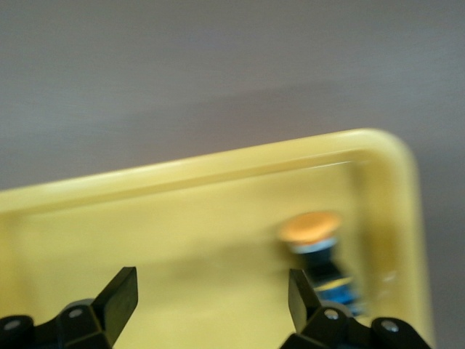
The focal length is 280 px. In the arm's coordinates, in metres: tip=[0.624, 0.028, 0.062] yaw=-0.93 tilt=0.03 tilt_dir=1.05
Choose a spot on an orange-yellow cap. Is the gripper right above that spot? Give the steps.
Orange-yellow cap: pixel (310, 228)
Where the gripper would land: (221, 242)
Gap right in the image ≈ 0.065 m
Gap up in the image ≈ 0.017 m
Image right, in the arm's axes = (cos(yaw), sin(yaw)) = (cos(-0.93), sin(-0.93)) = (0.598, -0.802)
Image up, in the arm's axes = (-sin(yaw), cos(yaw)) = (0.802, 0.598)
Move = gap right × image right + gap up × image up = 0.065 × (0.598, -0.802) + 0.017 × (0.802, 0.598) = (0.053, -0.042) m
Goal = tip + move = (0.624, 0.028) + (0.053, -0.042) = (0.677, -0.014) m
Length of the move = √(0.053² + (-0.042)²) = 0.068 m
Lined up (within 0.02 m)? 0.068 ≥ 0.02, so no
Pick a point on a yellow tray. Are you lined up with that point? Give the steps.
Yellow tray: pixel (196, 222)
Where the gripper would land: (221, 242)
Gap right in the image ≈ -0.019 m
Gap up in the image ≈ 0.018 m
Image right, in the arm's axes = (cos(yaw), sin(yaw)) = (cos(-0.93), sin(-0.93)) = (0.598, -0.802)
Image up, in the arm's axes = (-sin(yaw), cos(yaw)) = (0.802, 0.598)
Move = gap right × image right + gap up × image up = -0.019 × (0.598, -0.802) + 0.018 × (0.802, 0.598) = (0.003, 0.026) m
Goal = tip + move = (0.624, 0.028) + (0.003, 0.026) = (0.627, 0.054) m
Length of the move = √(0.003² + 0.026²) = 0.026 m
Lined up (within 0.02 m)? 0.026 ≥ 0.02, so no
